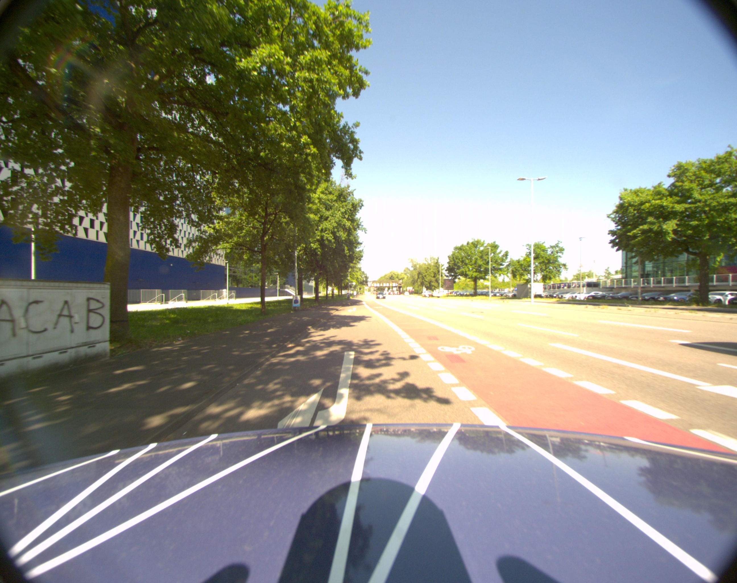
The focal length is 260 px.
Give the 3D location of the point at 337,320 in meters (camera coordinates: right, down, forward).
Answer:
(-1.93, 1.55, 15.57)

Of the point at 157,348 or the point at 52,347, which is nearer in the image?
the point at 52,347

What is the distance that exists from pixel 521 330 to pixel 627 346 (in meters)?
3.12

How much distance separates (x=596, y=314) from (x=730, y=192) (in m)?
12.6

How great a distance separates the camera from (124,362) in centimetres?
572

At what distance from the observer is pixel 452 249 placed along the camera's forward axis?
210 feet

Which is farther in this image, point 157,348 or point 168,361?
point 157,348

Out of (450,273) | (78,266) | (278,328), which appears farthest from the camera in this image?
(450,273)

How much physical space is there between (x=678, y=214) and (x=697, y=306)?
24.2 ft

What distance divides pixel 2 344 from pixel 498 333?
11683mm

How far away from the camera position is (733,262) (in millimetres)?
19488

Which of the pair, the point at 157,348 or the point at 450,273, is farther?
the point at 450,273

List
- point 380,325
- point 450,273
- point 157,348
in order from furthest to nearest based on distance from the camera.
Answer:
point 450,273 > point 380,325 > point 157,348

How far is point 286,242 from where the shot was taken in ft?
56.5

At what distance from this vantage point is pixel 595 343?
741cm

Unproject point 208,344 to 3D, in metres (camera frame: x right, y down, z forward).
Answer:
(-4.93, 1.53, 7.90)

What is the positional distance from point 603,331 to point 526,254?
35.9 metres

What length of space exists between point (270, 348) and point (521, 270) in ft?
134

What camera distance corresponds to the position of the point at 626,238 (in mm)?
21678

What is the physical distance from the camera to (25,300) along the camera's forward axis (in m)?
4.06

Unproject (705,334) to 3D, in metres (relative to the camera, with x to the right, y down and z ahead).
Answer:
(10.78, 1.27, 8.31)

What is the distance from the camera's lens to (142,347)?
6.68m

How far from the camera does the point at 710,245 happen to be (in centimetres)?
1879
